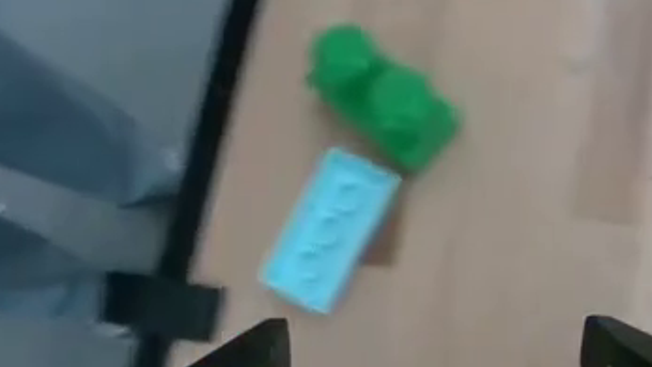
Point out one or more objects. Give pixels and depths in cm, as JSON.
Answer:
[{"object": "green brick", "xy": [382, 91], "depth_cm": 23.7}, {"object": "light-blue brick", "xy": [329, 230], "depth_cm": 25.1}]

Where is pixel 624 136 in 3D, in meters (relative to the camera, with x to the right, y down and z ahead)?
(0.120, -0.019, 0.237)

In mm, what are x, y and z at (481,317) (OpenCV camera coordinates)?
(62, 53, 233)

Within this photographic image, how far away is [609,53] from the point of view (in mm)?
249

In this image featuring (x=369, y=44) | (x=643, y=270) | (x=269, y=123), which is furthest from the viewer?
(x=269, y=123)

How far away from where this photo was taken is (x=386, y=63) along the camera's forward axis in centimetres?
25.3

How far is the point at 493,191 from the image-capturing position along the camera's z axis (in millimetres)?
247

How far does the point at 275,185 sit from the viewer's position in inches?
10.95

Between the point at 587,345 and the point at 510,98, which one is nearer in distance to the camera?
the point at 587,345

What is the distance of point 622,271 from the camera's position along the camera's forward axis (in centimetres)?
22.2

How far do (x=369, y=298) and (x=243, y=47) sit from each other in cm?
13.9

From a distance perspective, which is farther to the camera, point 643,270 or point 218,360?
point 643,270

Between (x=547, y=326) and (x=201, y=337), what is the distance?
14.3cm

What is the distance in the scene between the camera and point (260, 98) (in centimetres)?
29.4

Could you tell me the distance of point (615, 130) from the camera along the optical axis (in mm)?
239

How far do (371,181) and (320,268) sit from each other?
41 mm

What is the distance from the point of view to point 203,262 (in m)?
0.277

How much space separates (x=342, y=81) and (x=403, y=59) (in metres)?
0.045
